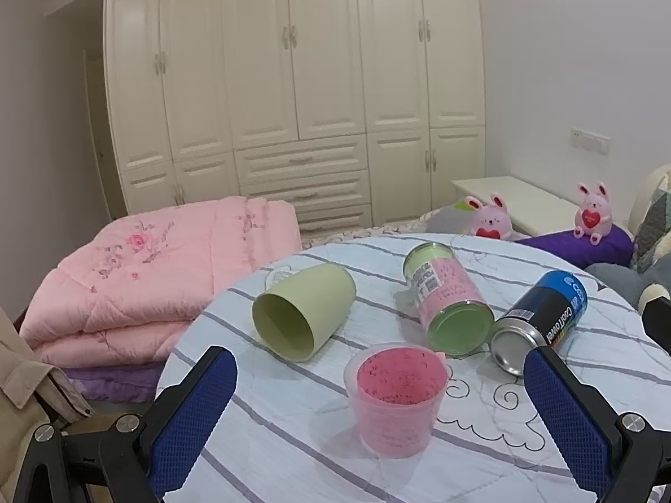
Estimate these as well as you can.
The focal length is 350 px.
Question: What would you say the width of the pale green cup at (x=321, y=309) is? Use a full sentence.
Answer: The span of the pale green cup at (x=321, y=309) from edge to edge is 71 mm.

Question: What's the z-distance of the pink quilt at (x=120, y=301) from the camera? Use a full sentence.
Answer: The depth of the pink quilt at (x=120, y=301) is 707 mm.

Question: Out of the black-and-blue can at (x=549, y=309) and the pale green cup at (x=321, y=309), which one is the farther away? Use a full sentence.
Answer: From the camera's viewpoint, the farther of the black-and-blue can at (x=549, y=309) and the pale green cup at (x=321, y=309) is the pale green cup.

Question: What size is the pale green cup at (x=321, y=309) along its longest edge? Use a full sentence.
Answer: The real-world length of the pale green cup at (x=321, y=309) comes to approximately 117 mm.

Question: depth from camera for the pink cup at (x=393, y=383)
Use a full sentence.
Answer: The depth of the pink cup at (x=393, y=383) is 246 mm.

